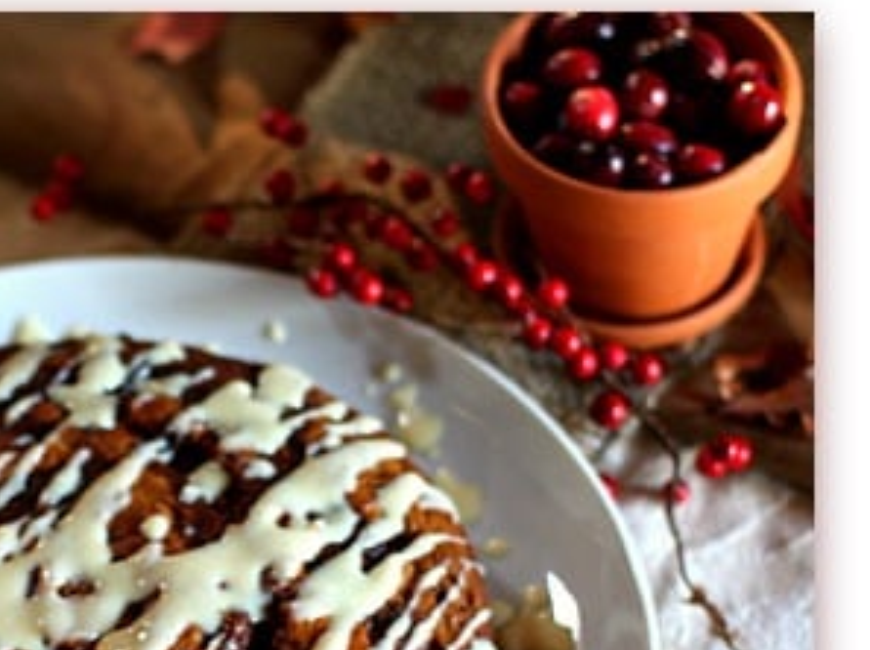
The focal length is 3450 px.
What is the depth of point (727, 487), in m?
1.033
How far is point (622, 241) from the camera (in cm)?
101.3
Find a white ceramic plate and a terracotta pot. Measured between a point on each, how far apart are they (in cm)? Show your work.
White ceramic plate: pixel (177, 311), depth ≈ 107.4 cm
Terracotta pot: pixel (648, 226), depth ≈ 100.5 cm
Difference in the image plane ≈ 13.6 cm
Depth difference = 107.4 - 100.5 = 6.9 cm
Straight-line distance = √(difference in the image plane² + depth difference²) = √(13.6² + 6.9²) = 15.3 cm
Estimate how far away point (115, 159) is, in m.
1.162
